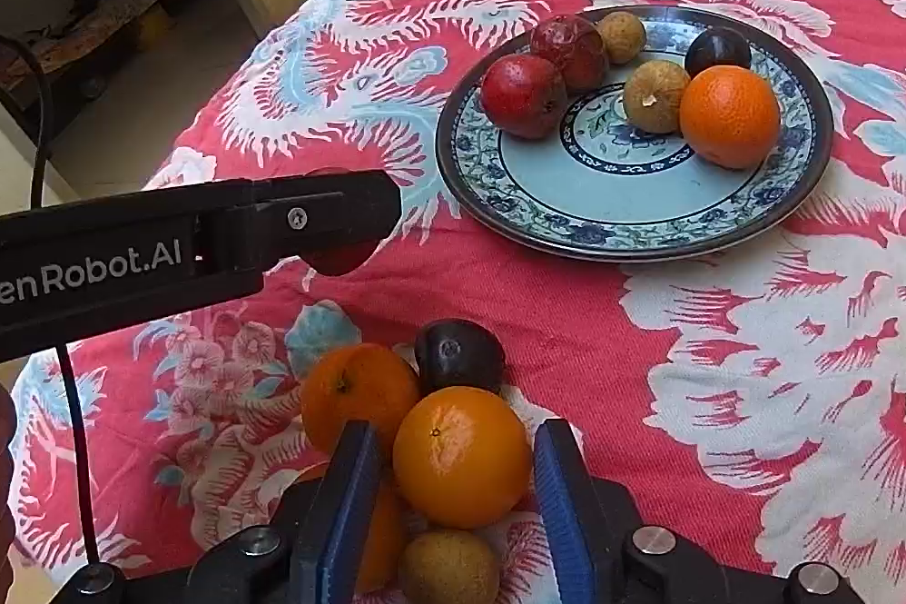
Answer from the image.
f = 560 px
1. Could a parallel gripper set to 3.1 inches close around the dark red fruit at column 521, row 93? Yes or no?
yes
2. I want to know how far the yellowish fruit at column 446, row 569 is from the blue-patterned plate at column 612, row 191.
About 5.1 inches.
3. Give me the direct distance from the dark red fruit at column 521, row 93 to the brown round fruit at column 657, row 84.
It comes to 1.9 inches.
